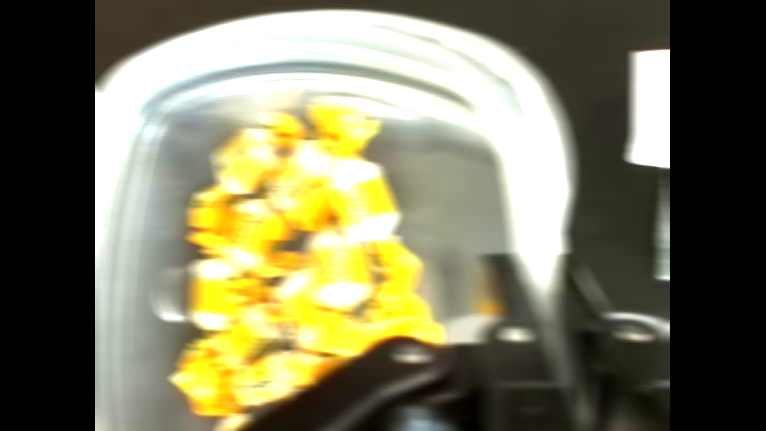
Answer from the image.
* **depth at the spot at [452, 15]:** 265 millimetres
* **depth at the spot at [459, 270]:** 221 millimetres
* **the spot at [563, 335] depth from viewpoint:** 144 millimetres
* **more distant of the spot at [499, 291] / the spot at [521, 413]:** the spot at [499, 291]
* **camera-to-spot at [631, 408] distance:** 109 millimetres
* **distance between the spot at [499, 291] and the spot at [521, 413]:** 54 millimetres
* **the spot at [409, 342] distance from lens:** 122 millimetres
